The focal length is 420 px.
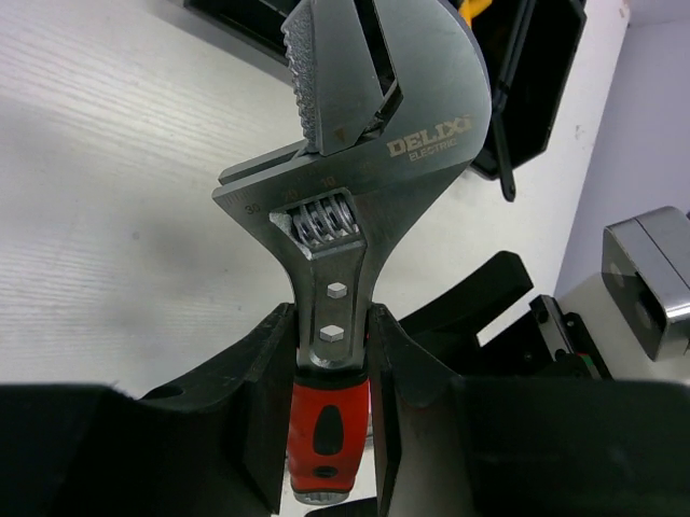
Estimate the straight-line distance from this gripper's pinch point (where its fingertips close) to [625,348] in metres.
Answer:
0.127

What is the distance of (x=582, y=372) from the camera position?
0.562 feet

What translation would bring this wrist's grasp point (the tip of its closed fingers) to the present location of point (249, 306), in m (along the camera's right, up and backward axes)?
(-0.068, -0.015, -0.168)

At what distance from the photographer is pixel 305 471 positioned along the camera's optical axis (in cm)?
15.7

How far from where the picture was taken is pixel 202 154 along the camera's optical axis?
26.8 centimetres

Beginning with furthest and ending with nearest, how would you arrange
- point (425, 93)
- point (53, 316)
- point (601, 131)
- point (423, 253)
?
1. point (601, 131)
2. point (423, 253)
3. point (53, 316)
4. point (425, 93)

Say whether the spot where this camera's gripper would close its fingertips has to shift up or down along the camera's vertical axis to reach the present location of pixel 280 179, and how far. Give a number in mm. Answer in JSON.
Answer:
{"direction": "up", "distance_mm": 38}

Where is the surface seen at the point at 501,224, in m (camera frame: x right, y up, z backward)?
(0.216, 0.056, -0.590)

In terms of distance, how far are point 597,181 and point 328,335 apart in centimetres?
82.5

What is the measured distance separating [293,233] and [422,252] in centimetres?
36.5

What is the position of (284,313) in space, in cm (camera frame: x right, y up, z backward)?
(-1.9, -1.5, -12.6)

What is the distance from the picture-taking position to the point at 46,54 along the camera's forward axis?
0.203 m

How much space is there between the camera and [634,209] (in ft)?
2.436

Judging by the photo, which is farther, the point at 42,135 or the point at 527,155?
the point at 527,155

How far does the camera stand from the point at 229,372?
0.273 ft

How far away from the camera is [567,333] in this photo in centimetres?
19.3

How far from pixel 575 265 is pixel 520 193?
0.272 meters

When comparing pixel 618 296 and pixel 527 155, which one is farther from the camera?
pixel 527 155

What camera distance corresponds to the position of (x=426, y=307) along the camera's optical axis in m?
0.218

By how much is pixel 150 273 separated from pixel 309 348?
165 mm

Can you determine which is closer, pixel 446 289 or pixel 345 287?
pixel 345 287

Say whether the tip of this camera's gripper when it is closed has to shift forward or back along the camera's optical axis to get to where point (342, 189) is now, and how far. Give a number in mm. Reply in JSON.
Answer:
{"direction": "back", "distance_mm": 45}

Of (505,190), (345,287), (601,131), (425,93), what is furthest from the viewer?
(601,131)

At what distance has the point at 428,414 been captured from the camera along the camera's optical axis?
46mm

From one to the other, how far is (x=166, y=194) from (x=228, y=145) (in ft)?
0.173

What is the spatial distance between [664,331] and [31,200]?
0.282 metres

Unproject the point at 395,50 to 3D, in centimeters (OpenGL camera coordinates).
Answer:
(1.0, 4.5, -8.7)
